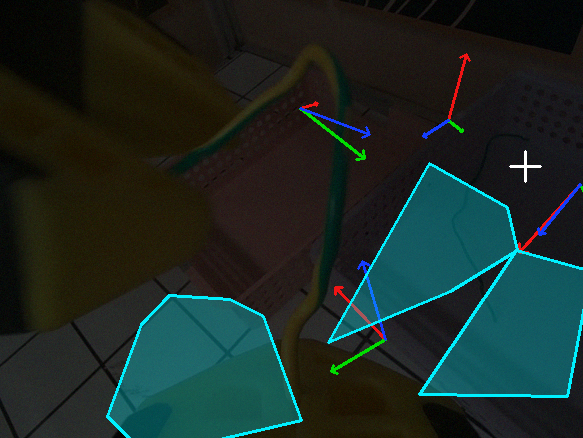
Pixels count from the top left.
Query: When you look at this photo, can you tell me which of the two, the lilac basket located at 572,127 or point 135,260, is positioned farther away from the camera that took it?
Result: the lilac basket located at 572,127
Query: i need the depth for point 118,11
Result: 13.1 centimetres
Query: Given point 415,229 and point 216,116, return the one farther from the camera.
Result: point 415,229
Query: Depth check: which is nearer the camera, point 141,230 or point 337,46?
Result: point 141,230
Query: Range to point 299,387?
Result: 6.9 centimetres
